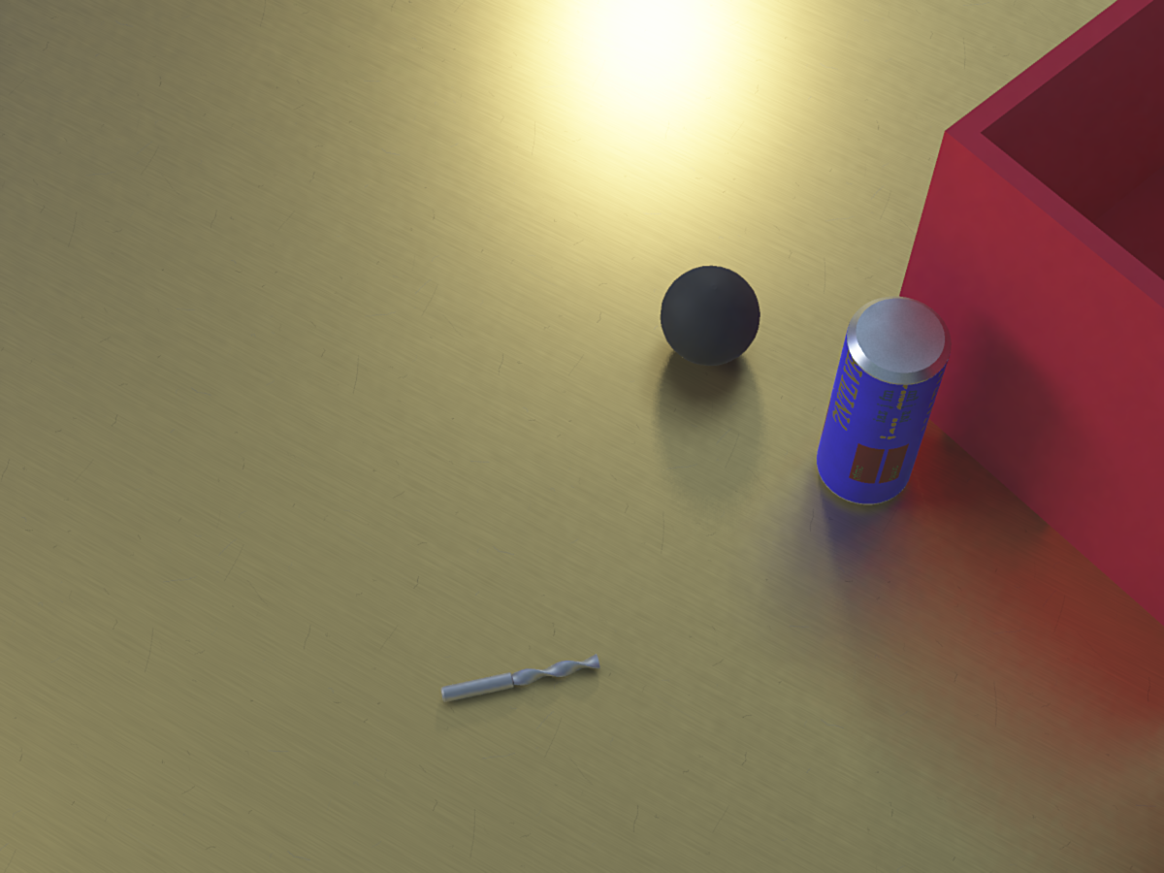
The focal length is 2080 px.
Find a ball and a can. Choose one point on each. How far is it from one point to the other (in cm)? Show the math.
Ball: pixel (710, 315), depth ≈ 115.3 cm
Can: pixel (882, 399), depth ≈ 105.6 cm
Gap across the image ≈ 9.4 cm
Depth gap = 115.3 − 105.6 = 9.7 cm
Total distance = √(gap across the image² + depth gap²) = √(9.4² + 9.7²) = 13.5 cm
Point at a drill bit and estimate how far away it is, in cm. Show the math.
Pixel: (513, 679)
Edges: (442, 694), (598, 661)
Size in pixels = √((598 − 442)² + (694 − 661)²) = 159 px
Real size ≈ 8.3 cm
Distance from the camera = focal length × real size ÷ size in pixels = 2080 × 8.3 ÷ 159 = 108.6 cm
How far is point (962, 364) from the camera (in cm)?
112.1
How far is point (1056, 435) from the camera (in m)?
1.091
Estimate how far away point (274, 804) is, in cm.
105.7
